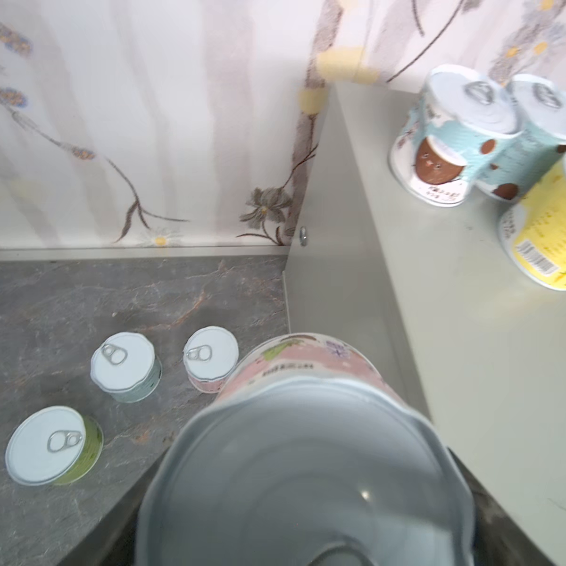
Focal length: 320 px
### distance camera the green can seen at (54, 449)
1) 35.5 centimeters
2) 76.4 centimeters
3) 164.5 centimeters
1

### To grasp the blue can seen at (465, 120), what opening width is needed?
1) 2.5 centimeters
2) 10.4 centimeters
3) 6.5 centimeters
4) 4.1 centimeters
3

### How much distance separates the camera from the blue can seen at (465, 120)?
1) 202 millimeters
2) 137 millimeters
1

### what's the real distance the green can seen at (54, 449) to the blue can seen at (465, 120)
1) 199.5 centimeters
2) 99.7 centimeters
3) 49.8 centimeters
3

